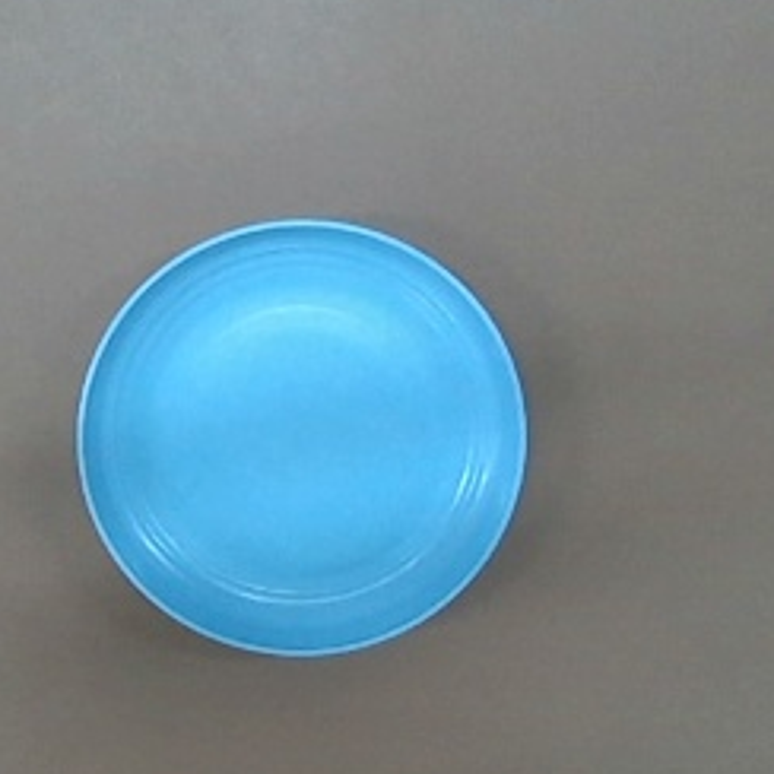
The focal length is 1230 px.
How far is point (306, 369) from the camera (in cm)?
55.2
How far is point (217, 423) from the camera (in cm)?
55.6
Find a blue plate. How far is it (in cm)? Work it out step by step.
Pixel: (299, 410)
Edge pixels: (80, 439), (524, 439)
Apparent size = 524 - 80 = 444 px
Real size ≈ 19.5 cm
Depth = focal length · real size / apparent size = 1230 · 19.5 / 444 = 54.0 cm
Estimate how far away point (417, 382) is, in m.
0.552
